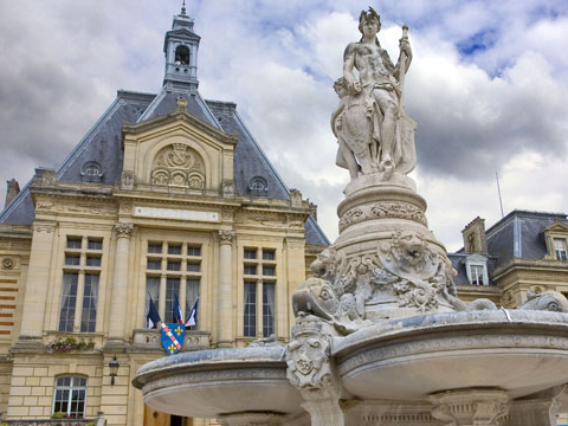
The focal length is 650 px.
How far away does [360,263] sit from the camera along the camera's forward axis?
9.34 metres

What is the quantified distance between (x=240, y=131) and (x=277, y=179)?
514 cm

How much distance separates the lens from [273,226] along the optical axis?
111 feet

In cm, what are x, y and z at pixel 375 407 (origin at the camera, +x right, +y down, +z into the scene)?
(114, 243, 803)

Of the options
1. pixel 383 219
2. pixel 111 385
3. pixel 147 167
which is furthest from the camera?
pixel 147 167

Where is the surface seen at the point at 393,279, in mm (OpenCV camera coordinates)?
(1536, 938, 9025)

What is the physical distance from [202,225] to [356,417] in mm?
24715

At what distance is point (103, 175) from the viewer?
34787 mm

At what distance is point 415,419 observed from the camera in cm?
826

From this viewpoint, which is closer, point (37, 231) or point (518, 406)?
point (518, 406)

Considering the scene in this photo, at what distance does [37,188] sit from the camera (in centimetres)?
3102

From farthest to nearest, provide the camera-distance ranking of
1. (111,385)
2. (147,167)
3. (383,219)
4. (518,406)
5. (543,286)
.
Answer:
(543,286) → (147,167) → (111,385) → (383,219) → (518,406)

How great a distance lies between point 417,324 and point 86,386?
83.6ft

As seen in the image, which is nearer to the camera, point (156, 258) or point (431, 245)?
point (431, 245)

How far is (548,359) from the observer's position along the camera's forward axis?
6362 millimetres

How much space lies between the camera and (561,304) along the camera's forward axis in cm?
761

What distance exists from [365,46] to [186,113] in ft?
78.8

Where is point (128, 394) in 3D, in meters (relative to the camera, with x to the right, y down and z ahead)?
(-6.74, 7.88, 28.43)

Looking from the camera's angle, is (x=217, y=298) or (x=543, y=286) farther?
(x=543, y=286)

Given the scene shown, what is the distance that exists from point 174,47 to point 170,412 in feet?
123

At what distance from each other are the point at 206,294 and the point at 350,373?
25197 mm

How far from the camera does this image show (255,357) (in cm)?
768

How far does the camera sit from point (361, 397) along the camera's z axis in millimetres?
7731
